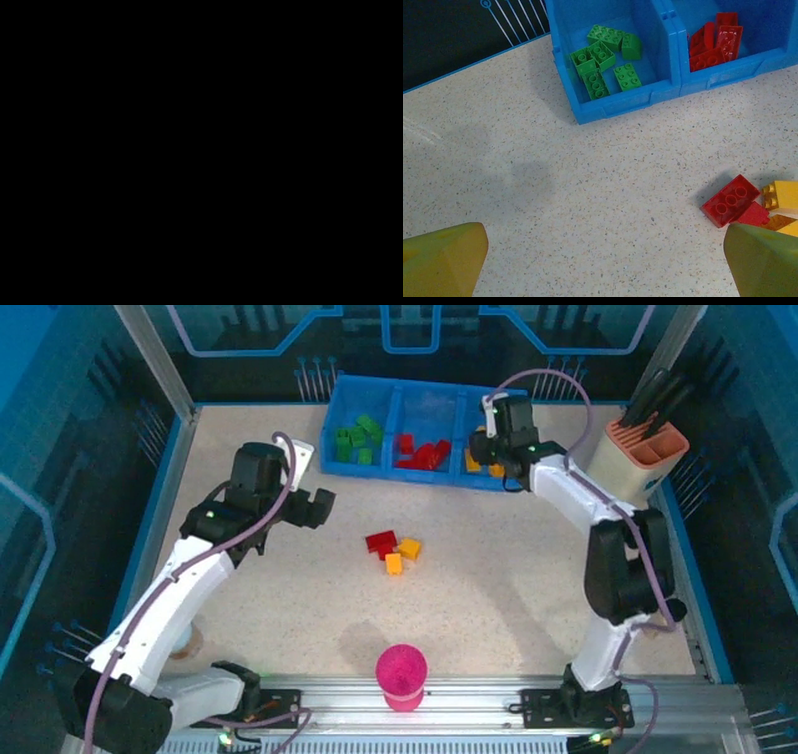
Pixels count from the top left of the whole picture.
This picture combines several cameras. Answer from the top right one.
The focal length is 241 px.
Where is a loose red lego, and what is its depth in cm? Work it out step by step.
Location: (730, 201)
Edge pixels: (710, 220), (752, 185)
Size in pixels = sqrt((752 - 710)^2 + (220 - 185)^2) = 55 px
Real size ≈ 6.7 cm
Depth = focal length * real size / size in pixels = 241 * 6.7 / 55 = 29.4 cm
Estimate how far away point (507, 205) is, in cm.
35.8
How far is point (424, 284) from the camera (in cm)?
6.4
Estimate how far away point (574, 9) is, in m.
0.424
